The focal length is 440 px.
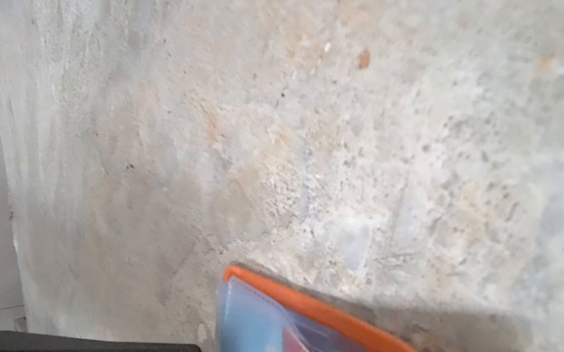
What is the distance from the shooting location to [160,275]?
0.198 metres

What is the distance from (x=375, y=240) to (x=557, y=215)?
4.0cm

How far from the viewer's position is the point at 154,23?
18.6 cm

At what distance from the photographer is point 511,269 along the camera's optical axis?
0.072 metres

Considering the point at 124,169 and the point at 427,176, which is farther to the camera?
the point at 124,169

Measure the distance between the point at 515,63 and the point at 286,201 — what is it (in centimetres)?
6.8

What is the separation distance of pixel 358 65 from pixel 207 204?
8.0cm

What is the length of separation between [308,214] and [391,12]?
1.92 inches

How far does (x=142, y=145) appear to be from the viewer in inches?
8.01

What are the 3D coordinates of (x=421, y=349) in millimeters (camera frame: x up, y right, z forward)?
(-35, 30, 88)

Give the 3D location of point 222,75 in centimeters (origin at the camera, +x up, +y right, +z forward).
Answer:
(2.8, -1.8, 14.8)

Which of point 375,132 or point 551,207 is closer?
point 551,207

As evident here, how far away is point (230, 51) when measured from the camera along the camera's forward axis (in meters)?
0.144

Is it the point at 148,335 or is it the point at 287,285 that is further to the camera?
the point at 148,335

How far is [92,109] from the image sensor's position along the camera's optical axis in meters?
0.255

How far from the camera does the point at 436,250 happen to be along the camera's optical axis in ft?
0.278

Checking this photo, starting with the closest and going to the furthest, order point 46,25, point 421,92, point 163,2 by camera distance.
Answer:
point 421,92 < point 163,2 < point 46,25

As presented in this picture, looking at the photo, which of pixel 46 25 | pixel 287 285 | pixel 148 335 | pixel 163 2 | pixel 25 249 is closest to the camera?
pixel 287 285

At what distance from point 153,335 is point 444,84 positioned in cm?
17.9

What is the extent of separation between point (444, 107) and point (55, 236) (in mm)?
340

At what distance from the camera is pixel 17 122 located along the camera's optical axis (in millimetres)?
426

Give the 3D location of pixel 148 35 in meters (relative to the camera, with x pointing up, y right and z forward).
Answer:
(0.049, -0.050, 0.190)

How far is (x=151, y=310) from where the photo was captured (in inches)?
8.26
